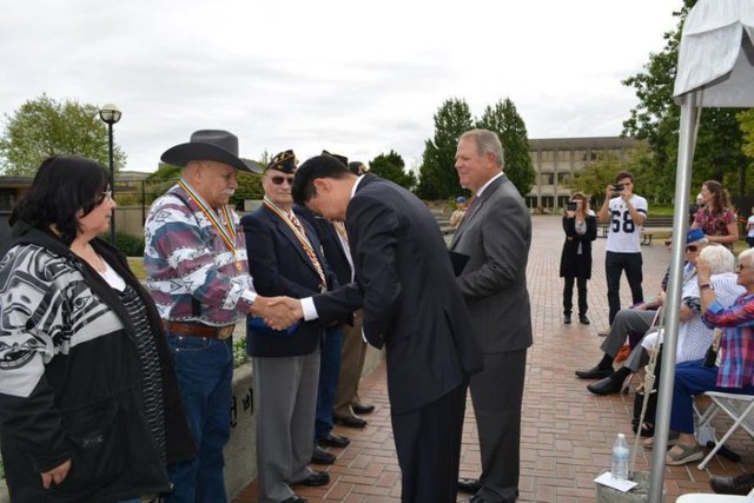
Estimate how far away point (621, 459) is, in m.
3.516
